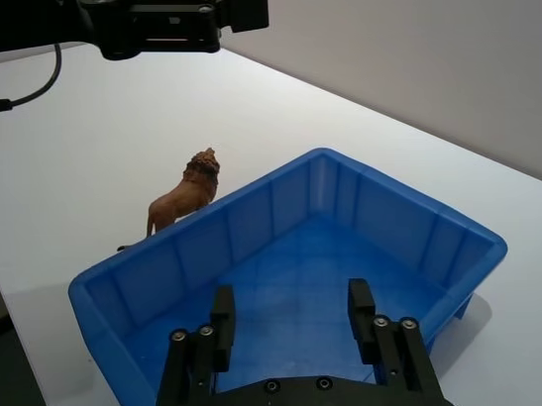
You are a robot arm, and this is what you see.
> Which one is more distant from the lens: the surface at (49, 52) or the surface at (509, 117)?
The surface at (49, 52).
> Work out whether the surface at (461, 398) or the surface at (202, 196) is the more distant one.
The surface at (202, 196).
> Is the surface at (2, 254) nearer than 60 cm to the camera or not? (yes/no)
Yes.
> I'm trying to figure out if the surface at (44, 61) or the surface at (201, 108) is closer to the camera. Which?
The surface at (201, 108).
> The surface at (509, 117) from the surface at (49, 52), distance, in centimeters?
81.1 cm.
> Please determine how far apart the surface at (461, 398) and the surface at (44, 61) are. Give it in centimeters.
84.2 cm.
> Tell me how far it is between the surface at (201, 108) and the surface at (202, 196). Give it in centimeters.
26.4 cm.
